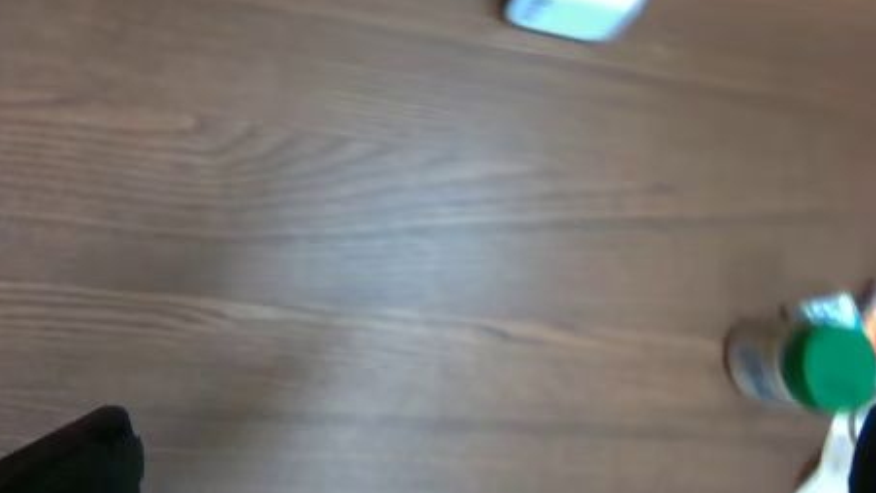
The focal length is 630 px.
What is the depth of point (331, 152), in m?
0.457
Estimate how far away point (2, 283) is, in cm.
39.3
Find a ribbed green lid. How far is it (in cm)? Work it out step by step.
Location: (828, 357)
Edge pixels: (830, 328), (830, 410)
Size in the image = 410 − 328 = 82 px
True size ≈ 5.7 cm
Distance from the camera = focal length × true size ÷ size in the image = 630 × 5.7 ÷ 82 = 43.8 cm
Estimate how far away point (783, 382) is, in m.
0.458
